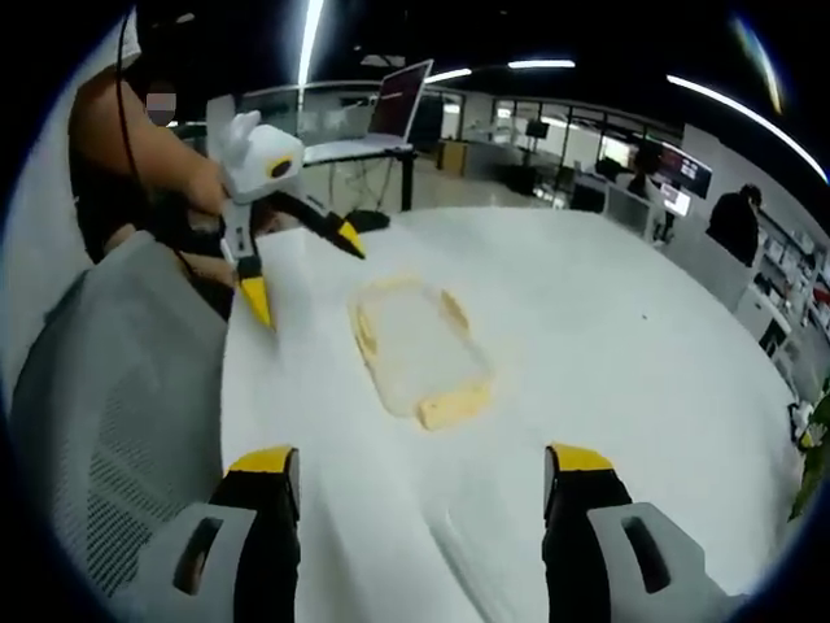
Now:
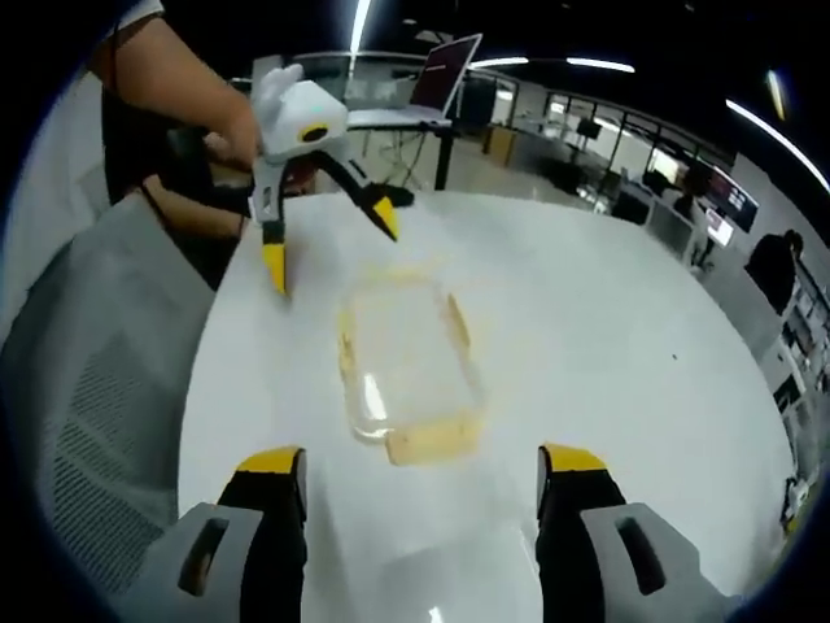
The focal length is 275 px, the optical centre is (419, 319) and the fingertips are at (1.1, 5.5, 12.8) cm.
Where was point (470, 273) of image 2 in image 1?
[453, 274]
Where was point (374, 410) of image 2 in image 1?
[400, 389]
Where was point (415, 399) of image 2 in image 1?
[432, 376]
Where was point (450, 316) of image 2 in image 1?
[447, 307]
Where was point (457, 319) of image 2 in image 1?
[453, 309]
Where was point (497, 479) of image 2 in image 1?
[514, 432]
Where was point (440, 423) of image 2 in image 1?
[458, 390]
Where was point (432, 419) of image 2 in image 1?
[450, 388]
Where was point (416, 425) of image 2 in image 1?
[440, 394]
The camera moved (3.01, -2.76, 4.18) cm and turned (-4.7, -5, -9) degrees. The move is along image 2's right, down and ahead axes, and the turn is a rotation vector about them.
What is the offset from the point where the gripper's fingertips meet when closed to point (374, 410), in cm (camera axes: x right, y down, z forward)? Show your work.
Match in image 1: (400, 389)
Lens distortion: small
Without the rotation = (400, 389) rotated by (4.7, 5, 9) degrees = (415, 363)
Parallax in y = 363 - 410 = -47 px
Pixels from centre = 363 - 319 = 44 px
Depth = (focal length * move down - pixels from centre * move ahead) / parallax = (275 * (-2.76) - 44 * 4.18) / (-47) = (-759 - 183.92) / (-47) = -942.92 / (-47) = 20.1 cm
Right of the camera: about -3.5 cm
Down from the camera: about 7.0 cm
From the fingertips = (right, down, depth) - fingertips = (-3.5, 7.0, 20.1) - (1.1, 5.5, 12.8) = (-4.6, 1.5, 7.3) cm
Between the fingers? no
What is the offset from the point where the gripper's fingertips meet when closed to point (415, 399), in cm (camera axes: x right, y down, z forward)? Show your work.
Match in image 1: (432, 376)
Lens distortion: small
Without the rotation = (432, 376) rotated by (4.7, 5, 9) degrees = (448, 356)
Parallax in y = 356 - 399 = -43 px
Pixels from centre = 356 - 319 = 37 px
Depth = (focal length * move down - pixels from centre * move ahead) / parallax = (275 * (-2.76) - 37 * 4.18) / (-43) = (-759 - 154.66) / (-43) = -913.66 / (-43) = 21.2 cm
Right of the camera: about -0.3 cm
Down from the camera: about 6.4 cm
From the fingertips = (right, down, depth) - fingertips = (-0.3, 6.4, 21.2) - (1.1, 5.5, 12.8) = (-1.4, 0.9, 8.4) cm
Between the fingers? no
